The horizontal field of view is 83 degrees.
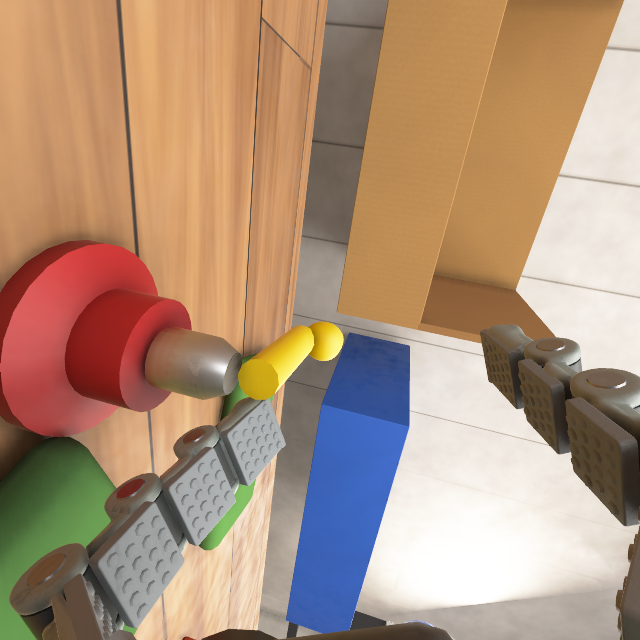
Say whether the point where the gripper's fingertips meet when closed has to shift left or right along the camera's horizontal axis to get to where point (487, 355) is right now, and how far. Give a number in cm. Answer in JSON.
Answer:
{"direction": "right", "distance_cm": 5.1}

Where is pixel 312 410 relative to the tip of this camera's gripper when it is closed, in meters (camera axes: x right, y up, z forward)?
(-0.045, -0.355, 1.394)

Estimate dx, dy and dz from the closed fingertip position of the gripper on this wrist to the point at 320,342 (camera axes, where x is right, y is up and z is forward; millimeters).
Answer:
(-13, 17, 44)

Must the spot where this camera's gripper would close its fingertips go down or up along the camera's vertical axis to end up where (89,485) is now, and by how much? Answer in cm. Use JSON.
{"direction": "down", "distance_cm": 3.3}

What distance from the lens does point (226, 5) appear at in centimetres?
19.3

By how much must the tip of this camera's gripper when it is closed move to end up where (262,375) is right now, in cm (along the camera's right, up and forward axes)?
(-3.4, 0.8, -1.3)

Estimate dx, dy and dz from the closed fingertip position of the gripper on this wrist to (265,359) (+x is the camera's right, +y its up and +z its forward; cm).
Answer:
(-3.3, 1.4, -1.3)

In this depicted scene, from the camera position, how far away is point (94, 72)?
126mm

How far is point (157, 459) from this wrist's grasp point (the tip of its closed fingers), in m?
0.148

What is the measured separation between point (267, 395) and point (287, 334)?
0.147 feet

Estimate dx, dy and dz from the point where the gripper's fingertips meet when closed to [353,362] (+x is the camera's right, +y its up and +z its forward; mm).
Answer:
(90, -102, 968)

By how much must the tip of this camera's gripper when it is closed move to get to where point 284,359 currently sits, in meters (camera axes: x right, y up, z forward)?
(-0.027, 0.013, -0.002)

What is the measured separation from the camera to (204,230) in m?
0.220

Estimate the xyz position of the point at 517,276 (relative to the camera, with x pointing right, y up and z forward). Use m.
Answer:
(0.596, 0.131, 1.095)

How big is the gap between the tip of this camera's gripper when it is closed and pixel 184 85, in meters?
0.163

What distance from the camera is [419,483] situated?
1.556m

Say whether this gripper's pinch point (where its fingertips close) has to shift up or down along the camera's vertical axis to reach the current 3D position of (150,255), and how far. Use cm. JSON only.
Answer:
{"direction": "up", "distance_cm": 6.0}

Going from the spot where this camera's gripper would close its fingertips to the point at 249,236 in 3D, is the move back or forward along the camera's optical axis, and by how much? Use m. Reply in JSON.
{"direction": "forward", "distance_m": 0.143}

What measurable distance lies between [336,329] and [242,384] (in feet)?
0.242
